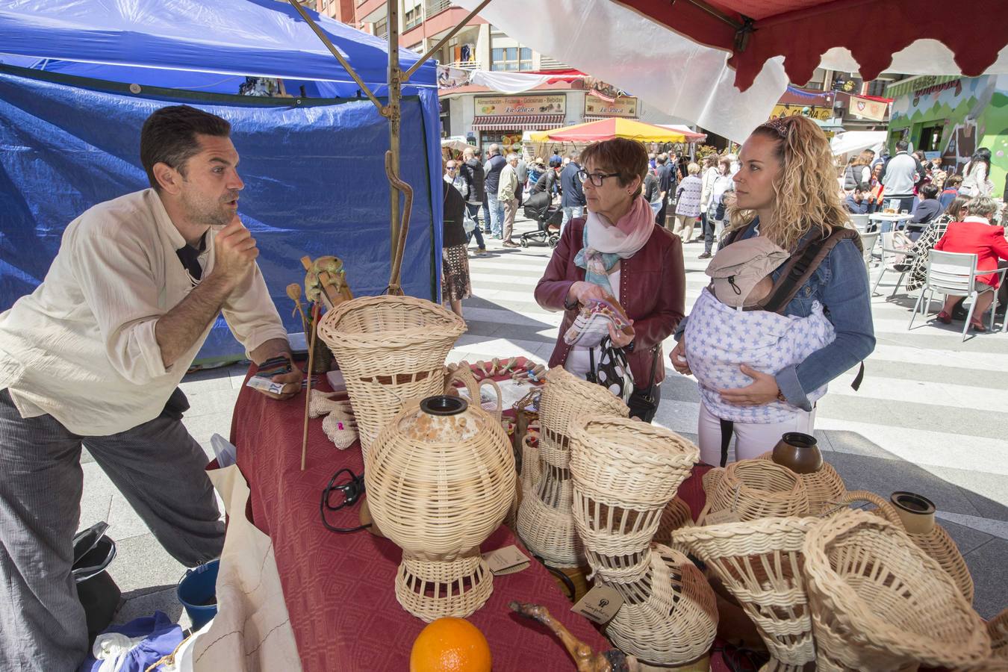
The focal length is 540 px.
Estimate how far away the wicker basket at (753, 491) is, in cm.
103.0
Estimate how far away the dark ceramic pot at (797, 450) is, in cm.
112.8
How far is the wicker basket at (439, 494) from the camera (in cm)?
83.6
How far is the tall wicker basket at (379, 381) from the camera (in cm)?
106.0
